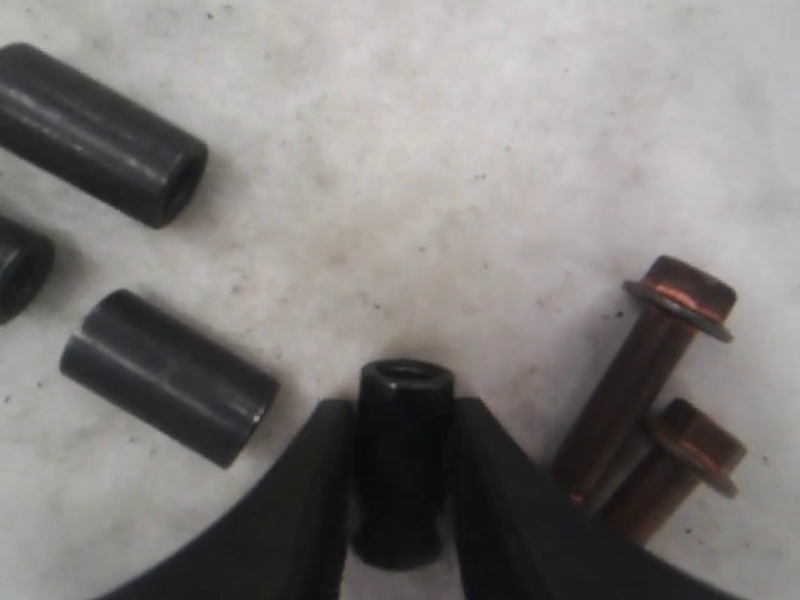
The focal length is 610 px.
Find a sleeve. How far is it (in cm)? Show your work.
Location: (400, 481)
Edge pixels: (389, 569), (410, 360)
Size in the image = √((410 - 389)² + (569 - 360)²) = 210 px
True size ≈ 3.6 cm
Depth = focal length × true size / size in the image = 610 × 3.6 / 210 = 10.5 cm
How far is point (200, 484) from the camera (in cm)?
12.0
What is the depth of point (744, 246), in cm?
12.3
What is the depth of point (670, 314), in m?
0.108
